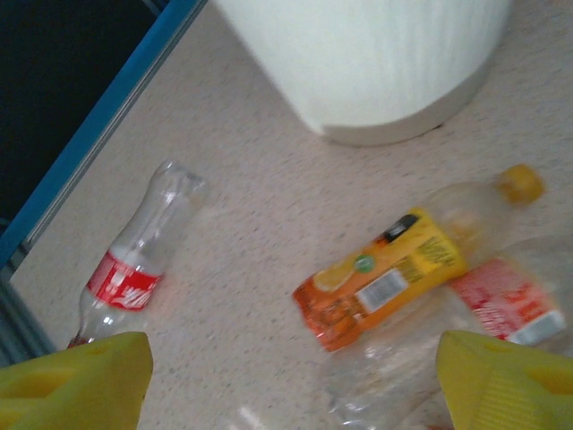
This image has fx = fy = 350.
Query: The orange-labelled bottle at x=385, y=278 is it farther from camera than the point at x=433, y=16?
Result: yes
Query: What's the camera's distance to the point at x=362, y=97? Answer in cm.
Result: 27.7 cm
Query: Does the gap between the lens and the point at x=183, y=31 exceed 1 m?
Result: no
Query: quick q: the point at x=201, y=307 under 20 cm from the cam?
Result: no
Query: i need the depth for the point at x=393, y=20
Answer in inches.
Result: 8.1 in
